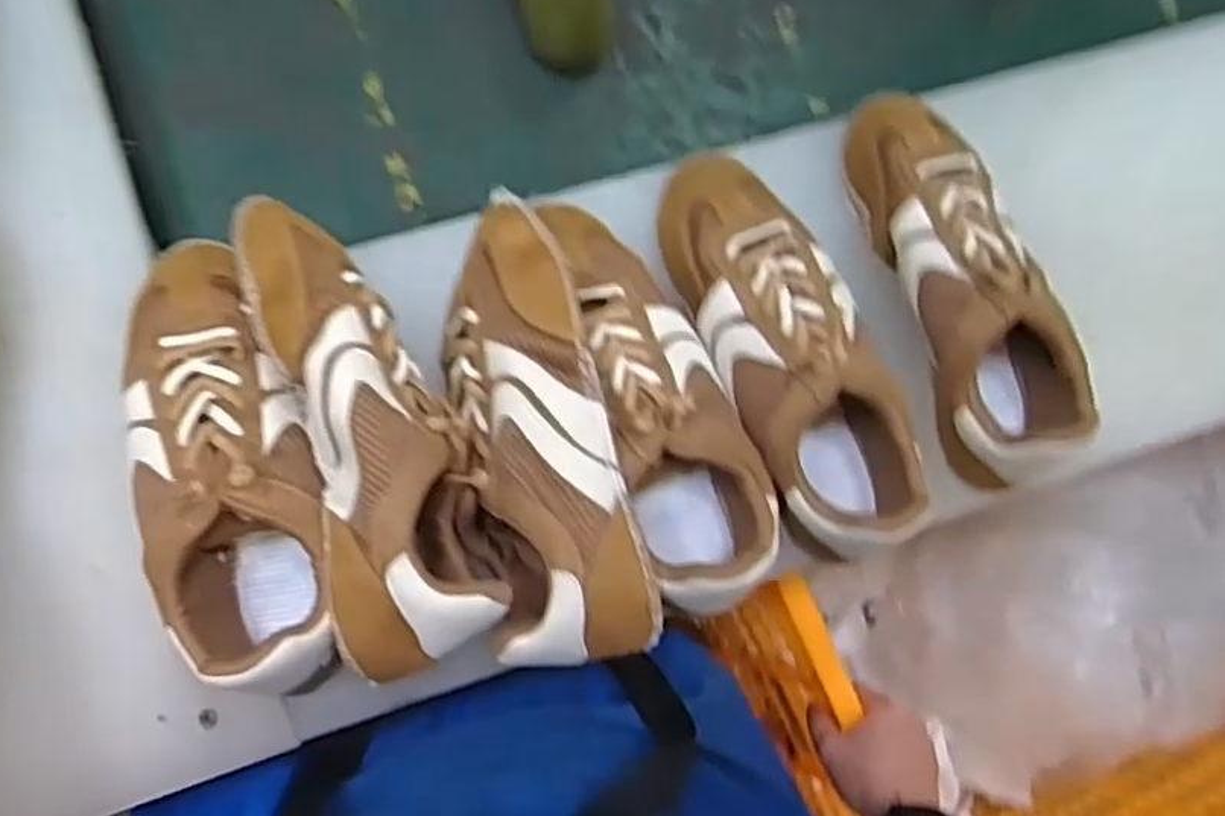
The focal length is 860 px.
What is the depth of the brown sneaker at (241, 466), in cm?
41.7
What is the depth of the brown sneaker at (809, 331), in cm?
45.2
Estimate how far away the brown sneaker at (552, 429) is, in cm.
42.3
